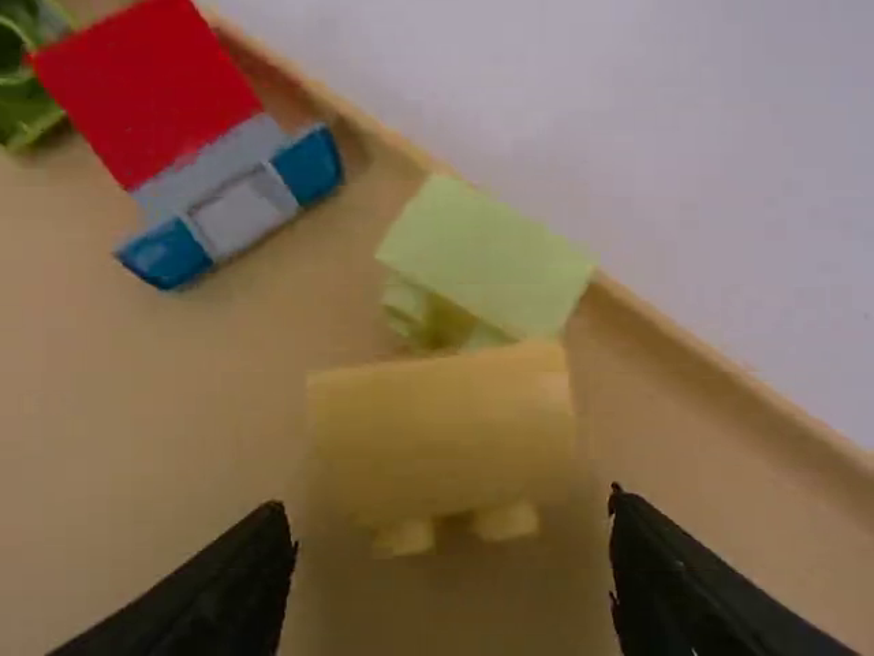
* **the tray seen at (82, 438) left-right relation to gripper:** Left.
